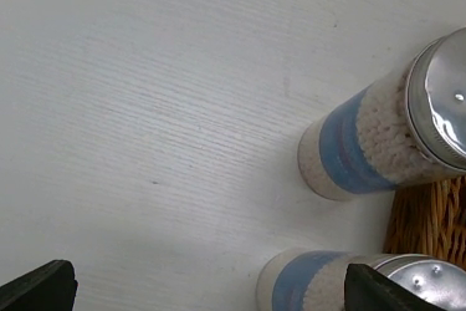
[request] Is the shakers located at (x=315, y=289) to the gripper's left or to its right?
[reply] right
